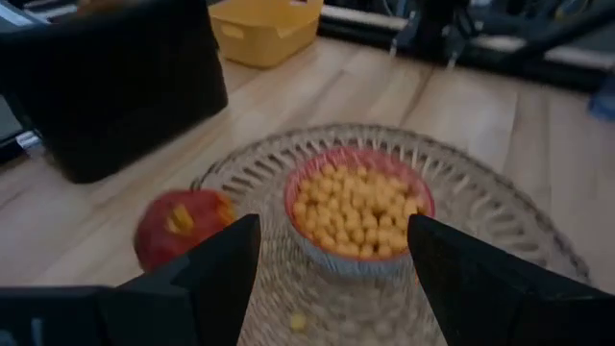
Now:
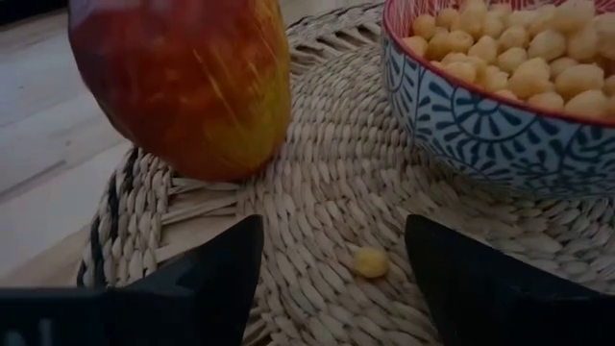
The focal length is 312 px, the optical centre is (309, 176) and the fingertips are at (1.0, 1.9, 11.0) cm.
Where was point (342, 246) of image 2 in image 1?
[283, 316]
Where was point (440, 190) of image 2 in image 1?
[327, 274]
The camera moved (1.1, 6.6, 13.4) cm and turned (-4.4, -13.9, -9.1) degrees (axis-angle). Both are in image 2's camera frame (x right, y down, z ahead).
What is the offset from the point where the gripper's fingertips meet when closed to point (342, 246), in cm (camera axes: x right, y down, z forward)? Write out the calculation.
Same point in image 1: (283, 316)
Lens distortion: small
With the camera's turn undone = (283, 316) rotated by (4.4, 13.9, 9.1) degrees = (339, 289)
Disparity in y = 289 - 246 = 43 px
Pixels from centre = 289 - 176 = 113 px
Depth = (focal length * move down - pixels from centre * move ahead) / disparity = (312 * 6.6 - 113 * 13.4) / 43 = (2059.2 - 1514.2) / 43 = 545 / 43 = 12.7 cm
Right of the camera = (x - centre x) * depth / focal length = (342 - 309) * 12.7 / 312 = 1.3 cm
Down from the camera = (y - centre y) * depth / focal length = (246 - 176) * 12.7 / 312 = 2.8 cm
Offset = (right, down, depth) - fingertips = (1.3, 2.8, 12.7) - (1.0, 1.9, 11.0) = (0.3, 0.9, 1.7) cm
If I closed now, would that point be between the fingertips? maybe
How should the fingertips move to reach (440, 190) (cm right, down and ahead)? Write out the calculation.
Same point in image 1: (327, 274)
Lens distortion: small
With the camera's turn undone = (327, 274) rotated by (4.4, 13.9, 9.1) degrees = (390, 259)
Disparity in y = 259 - 190 = 69 px
Pixels from centre = 259 - 176 = 83 px
Depth = (focal length * move down - pixels from centre * move ahead) / disparity = (312 * 6.6 - 83 * 13.4) / 69 = (2059.2 - 1112.2) / 69 = 947 / 69 = 13.7 cm
Right of the camera = (x - centre x) * depth / focal length = (440 - 309) * 13.7 / 312 = 5.8 cm
Down from the camera = (y - centre y) * depth / focal length = (190 - 176) * 13.7 / 312 = 0.6 cm
Offset = (right, down, depth) - fingertips = (5.8, 0.6, 13.7) - (1.0, 1.9, 11.0) = (4.8, -1.3, 2.7) cm
If I closed now, would that point be between the fingertips? no
